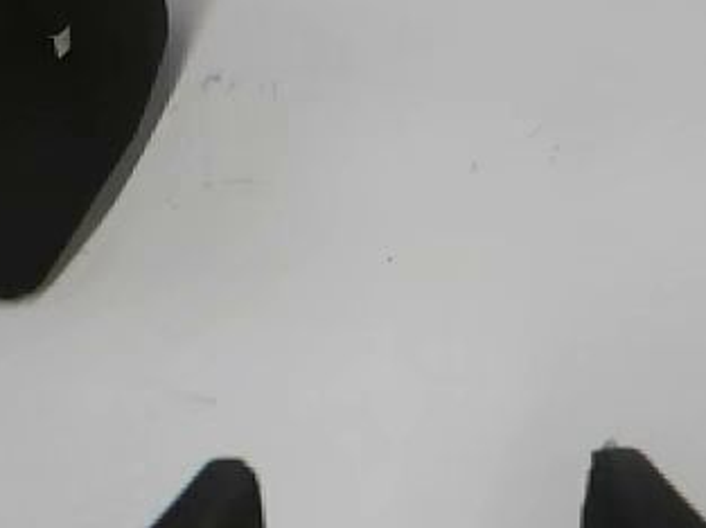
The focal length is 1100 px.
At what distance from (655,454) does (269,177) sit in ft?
0.60

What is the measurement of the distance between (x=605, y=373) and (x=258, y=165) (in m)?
0.16

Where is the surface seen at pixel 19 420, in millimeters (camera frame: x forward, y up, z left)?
(380, -53, 111)

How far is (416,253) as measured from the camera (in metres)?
0.41

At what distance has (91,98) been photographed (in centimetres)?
42.6

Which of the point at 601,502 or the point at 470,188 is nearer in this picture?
the point at 601,502

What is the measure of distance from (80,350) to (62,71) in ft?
0.34

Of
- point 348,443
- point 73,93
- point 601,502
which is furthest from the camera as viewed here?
point 73,93

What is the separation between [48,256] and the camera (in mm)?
413

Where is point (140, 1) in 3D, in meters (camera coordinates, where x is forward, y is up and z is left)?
(0.437, 0.100, 0.080)

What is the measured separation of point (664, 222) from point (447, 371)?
0.10 m

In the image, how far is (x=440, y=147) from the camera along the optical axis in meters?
0.44

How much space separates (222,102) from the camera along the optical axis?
0.46m

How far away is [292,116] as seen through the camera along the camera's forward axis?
453 millimetres

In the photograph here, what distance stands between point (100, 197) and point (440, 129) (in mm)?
135

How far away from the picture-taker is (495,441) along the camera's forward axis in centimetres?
36.0

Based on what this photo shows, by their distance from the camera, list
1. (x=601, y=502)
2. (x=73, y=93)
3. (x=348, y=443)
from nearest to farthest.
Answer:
1. (x=601, y=502)
2. (x=348, y=443)
3. (x=73, y=93)

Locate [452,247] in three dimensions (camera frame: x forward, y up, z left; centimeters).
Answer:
(40.8, 0.6, -3.7)

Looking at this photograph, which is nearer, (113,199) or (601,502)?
(601,502)

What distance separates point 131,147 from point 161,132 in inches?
0.53

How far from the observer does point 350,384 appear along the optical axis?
0.38 m

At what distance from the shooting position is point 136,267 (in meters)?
0.41
